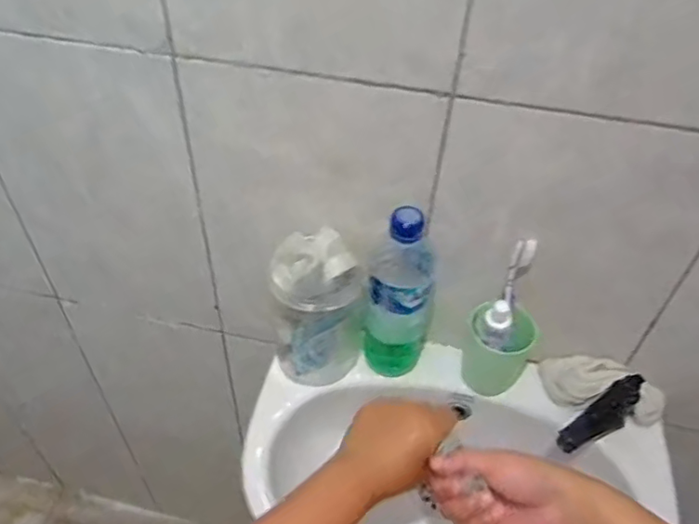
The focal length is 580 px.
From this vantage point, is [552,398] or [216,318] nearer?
[552,398]

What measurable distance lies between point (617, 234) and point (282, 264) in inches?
12.79

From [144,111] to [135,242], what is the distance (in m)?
0.204

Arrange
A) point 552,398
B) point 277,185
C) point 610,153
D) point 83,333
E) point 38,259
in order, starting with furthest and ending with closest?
point 83,333
point 38,259
point 552,398
point 277,185
point 610,153

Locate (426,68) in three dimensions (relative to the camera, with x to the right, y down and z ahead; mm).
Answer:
(62, -158, 472)

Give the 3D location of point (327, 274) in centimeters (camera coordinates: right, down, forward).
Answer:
(-2.2, 1.2, 56.8)

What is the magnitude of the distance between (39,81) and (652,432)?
2.373 feet

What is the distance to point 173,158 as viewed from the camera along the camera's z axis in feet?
1.969

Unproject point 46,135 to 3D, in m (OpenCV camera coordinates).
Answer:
(-0.328, -0.137, 0.621)

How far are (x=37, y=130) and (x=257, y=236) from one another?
0.855 ft

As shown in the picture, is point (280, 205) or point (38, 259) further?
point (38, 259)

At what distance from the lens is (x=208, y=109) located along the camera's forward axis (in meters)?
0.544

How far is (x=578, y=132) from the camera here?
0.481 meters

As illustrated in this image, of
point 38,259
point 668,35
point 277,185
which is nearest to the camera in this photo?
point 668,35

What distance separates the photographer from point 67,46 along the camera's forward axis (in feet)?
1.755

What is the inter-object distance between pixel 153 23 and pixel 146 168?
0.554 feet

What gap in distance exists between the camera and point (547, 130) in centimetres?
49.0

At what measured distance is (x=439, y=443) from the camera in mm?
459

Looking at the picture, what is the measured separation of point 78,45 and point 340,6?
256 mm

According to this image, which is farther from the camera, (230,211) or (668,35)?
(230,211)

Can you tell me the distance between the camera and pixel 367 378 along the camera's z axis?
67.3cm

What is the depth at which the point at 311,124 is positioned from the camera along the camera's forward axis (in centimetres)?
52.9

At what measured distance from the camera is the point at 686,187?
489mm
